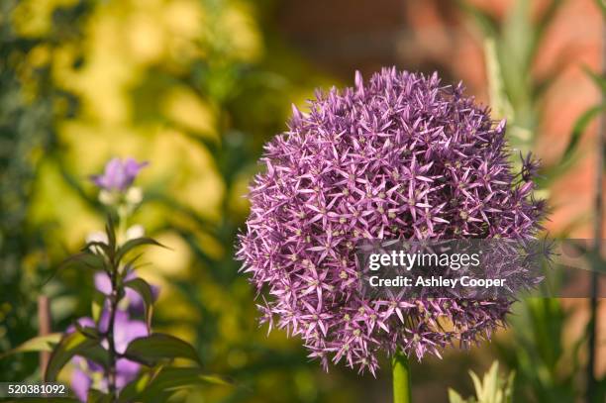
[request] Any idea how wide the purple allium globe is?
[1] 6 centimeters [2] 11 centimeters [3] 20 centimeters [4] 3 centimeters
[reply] [2]
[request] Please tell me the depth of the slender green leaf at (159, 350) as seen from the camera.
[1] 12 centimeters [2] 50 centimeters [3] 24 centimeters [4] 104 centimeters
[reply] [2]
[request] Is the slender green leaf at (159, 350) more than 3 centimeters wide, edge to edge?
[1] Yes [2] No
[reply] [2]
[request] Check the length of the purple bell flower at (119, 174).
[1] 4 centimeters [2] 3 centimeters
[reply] [2]
